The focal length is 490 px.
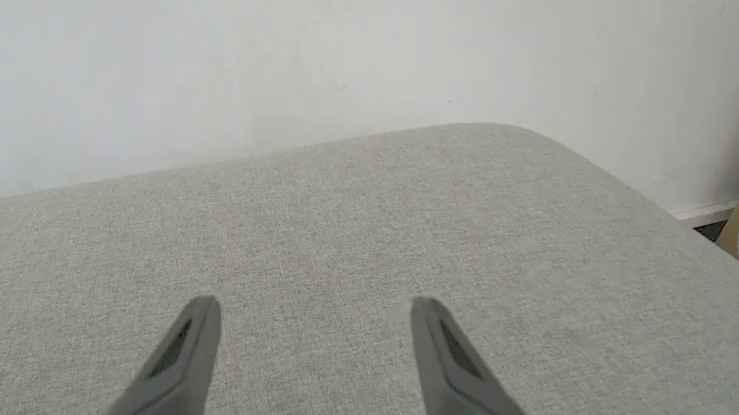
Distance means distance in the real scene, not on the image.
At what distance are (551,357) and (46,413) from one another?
7.63 inches

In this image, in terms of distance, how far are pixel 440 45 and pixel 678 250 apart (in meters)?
0.319

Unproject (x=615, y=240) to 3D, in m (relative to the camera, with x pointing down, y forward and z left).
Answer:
(0.018, 0.270, -0.127)

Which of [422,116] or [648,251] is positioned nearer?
[648,251]

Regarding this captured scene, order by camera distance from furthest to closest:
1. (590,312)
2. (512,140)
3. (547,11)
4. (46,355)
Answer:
(547,11) > (512,140) > (590,312) > (46,355)

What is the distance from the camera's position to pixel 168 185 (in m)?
0.326

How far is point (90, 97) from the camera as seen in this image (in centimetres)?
43.3

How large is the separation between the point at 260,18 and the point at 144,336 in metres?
0.332

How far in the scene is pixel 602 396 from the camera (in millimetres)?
181

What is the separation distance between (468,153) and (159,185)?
0.709 feet

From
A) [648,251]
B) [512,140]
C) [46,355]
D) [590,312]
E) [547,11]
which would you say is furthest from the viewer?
[547,11]

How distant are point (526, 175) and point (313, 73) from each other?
24.5 centimetres

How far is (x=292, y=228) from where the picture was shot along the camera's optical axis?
27.0 centimetres

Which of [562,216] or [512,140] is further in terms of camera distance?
[512,140]

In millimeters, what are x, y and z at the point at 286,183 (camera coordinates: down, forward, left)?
(-16, 321, 55)

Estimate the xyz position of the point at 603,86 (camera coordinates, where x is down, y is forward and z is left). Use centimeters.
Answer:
(-13.6, 59.8, -26.3)

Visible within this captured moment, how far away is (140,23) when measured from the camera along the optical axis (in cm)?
41.5

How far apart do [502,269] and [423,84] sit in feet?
1.071

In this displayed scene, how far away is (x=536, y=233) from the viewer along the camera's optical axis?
0.894 feet

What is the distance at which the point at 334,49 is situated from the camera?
0.480m

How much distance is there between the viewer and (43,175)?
1.492ft

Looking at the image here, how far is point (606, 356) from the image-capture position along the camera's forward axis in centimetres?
19.8

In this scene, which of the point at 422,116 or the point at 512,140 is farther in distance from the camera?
the point at 422,116
